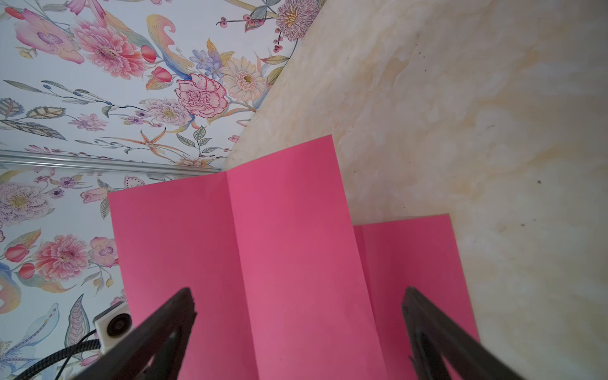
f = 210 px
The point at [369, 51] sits 30 centimetres from the camera.
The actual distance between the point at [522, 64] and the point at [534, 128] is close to 5 centimetres.
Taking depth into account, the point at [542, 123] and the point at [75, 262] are 106 centimetres apart.
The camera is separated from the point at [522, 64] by 17 centimetres.
